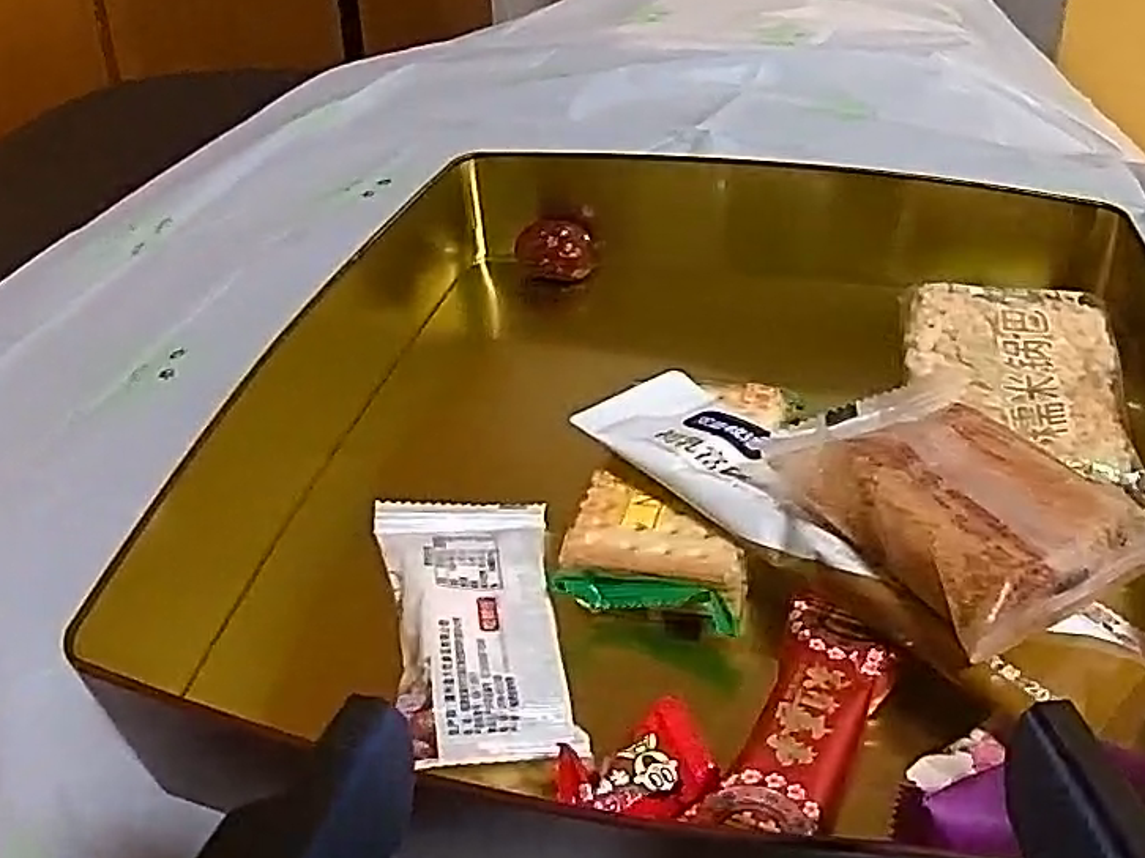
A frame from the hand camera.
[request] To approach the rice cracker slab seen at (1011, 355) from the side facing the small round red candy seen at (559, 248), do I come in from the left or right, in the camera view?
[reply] left
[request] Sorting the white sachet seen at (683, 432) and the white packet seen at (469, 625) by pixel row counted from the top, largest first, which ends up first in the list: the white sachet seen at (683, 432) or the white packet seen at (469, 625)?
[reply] the white packet
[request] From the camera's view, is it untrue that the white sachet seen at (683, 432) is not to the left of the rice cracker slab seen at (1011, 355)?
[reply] yes
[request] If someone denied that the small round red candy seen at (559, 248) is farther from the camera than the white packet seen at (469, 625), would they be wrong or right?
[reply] wrong
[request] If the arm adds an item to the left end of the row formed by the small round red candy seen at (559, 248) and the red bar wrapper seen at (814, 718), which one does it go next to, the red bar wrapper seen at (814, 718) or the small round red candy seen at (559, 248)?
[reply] the small round red candy
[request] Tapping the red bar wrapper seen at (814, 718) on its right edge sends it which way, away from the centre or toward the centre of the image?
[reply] toward the centre
